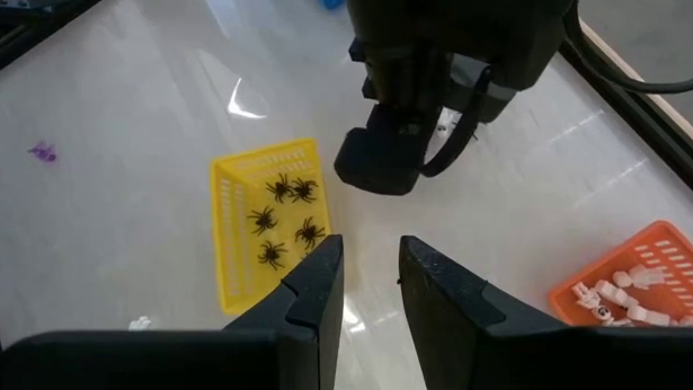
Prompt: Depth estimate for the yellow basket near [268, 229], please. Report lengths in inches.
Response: 15.6 in

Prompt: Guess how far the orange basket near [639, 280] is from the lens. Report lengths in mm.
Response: 315 mm

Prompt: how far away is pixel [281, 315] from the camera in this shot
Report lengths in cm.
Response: 6.2 cm

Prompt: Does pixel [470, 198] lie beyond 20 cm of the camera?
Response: Yes

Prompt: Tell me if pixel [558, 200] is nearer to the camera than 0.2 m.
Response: No

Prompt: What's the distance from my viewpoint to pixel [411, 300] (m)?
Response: 0.093 m

